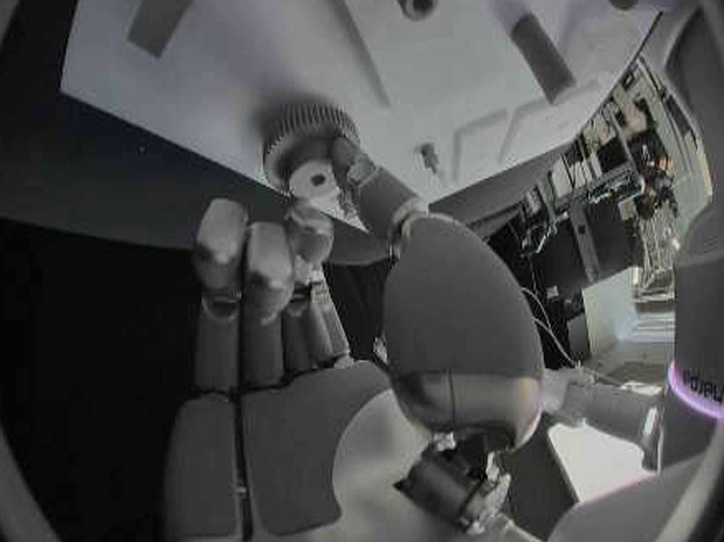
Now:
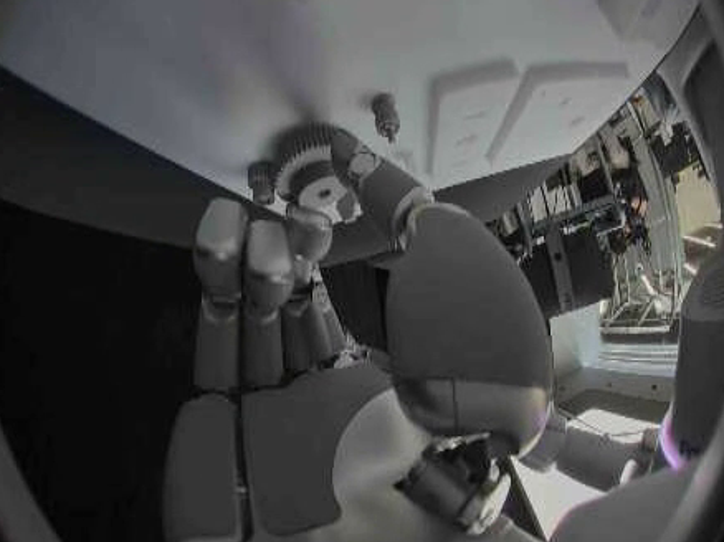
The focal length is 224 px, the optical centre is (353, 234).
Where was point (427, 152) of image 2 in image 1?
[454, 166]
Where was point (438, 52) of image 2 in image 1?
[460, 116]
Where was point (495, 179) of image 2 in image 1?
[508, 172]
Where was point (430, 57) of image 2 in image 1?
[455, 119]
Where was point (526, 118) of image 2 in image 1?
[521, 133]
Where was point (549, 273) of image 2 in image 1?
[574, 247]
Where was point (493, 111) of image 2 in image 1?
[496, 136]
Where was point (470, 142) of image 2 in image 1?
[483, 155]
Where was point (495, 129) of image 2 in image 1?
[500, 144]
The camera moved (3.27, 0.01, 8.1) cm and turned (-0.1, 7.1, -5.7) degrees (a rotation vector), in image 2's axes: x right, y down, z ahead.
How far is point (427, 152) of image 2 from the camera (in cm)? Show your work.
In image 1: (454, 166)
Lens distortion: too large to triangulate
Depth ~ 17.3 cm
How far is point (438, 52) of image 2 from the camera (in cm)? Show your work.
In image 1: (460, 116)
Lens distortion: too large to triangulate
Depth ~ 8.8 cm
